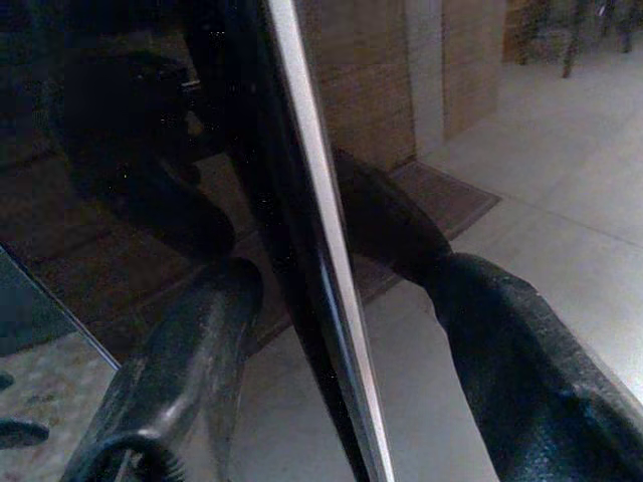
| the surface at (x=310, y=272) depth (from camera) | 3.2 inches |
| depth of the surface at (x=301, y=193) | 2.9 inches |
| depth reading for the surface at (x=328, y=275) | 3.2 inches |
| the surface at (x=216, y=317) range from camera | 3.0 inches |
